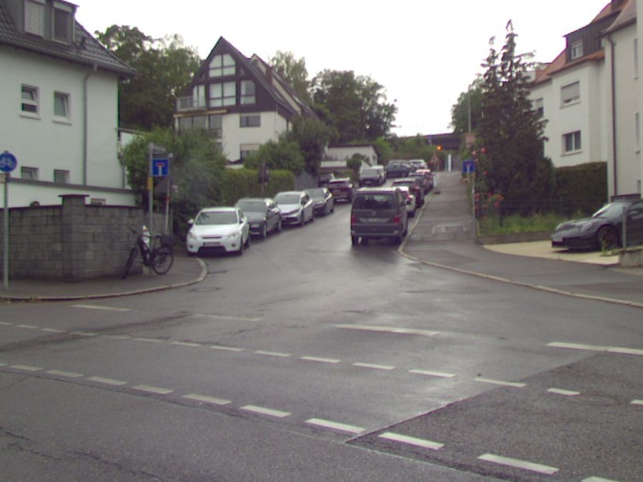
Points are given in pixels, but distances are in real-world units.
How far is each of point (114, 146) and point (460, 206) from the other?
68.4 feet

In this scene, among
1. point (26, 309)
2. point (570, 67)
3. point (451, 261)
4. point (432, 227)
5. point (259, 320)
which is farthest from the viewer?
point (570, 67)

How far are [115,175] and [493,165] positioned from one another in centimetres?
1539

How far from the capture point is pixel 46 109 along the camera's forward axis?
28183mm

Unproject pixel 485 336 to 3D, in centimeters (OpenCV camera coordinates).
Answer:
(201, 113, 935)

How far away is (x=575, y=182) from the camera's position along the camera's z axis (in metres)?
33.8

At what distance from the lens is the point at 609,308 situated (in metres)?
11.3

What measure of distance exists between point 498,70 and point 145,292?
21.1 metres

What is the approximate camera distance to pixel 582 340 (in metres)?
8.73

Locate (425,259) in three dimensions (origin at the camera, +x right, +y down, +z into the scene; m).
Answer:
(3.16, 0.54, 23.14)

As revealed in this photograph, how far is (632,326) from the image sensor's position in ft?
31.5

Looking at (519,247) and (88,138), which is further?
(88,138)

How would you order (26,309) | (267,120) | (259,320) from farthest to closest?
1. (267,120)
2. (26,309)
3. (259,320)

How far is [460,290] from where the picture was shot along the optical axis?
590 inches

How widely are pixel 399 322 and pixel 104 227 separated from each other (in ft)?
31.6

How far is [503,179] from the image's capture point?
3092 cm

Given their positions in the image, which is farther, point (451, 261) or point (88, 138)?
point (88, 138)

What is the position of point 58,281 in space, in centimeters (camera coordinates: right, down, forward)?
(-603, 90, 1768)

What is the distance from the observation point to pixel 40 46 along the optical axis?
1089 inches

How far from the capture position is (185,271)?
69.0ft

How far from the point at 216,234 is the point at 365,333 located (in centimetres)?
1529

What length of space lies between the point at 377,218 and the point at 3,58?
14.1 m
